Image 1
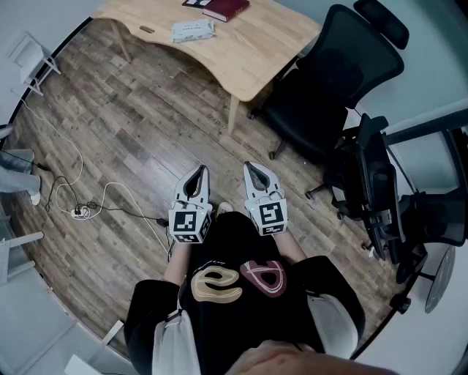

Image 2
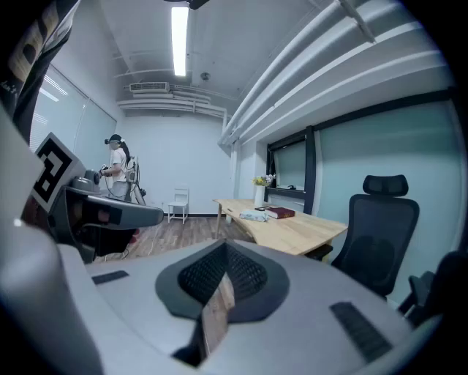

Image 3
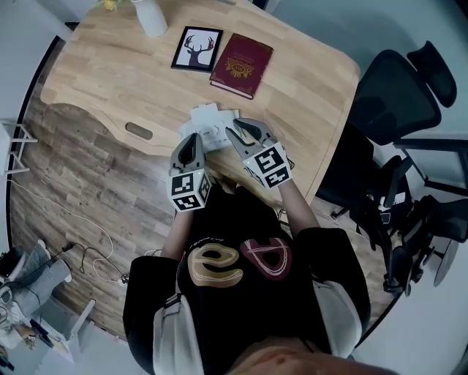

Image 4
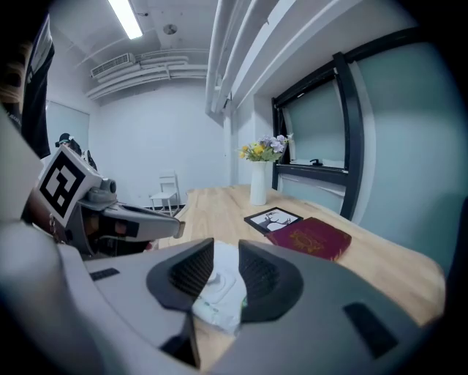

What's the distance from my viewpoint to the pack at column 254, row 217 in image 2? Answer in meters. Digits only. 0.72
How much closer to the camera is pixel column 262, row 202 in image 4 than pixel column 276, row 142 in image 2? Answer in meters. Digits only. 1.23
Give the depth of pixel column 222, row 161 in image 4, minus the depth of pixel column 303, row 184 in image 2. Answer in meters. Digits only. 0.76
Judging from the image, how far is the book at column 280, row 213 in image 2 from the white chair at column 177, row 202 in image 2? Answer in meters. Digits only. 2.30
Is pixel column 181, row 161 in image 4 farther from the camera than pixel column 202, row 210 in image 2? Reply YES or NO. NO.
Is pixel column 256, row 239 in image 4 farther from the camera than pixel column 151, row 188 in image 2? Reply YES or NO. NO.
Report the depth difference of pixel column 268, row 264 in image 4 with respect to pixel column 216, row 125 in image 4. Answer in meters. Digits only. -1.98
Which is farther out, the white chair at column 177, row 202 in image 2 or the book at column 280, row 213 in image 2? white chair
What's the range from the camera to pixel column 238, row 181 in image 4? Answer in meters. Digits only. 2.01
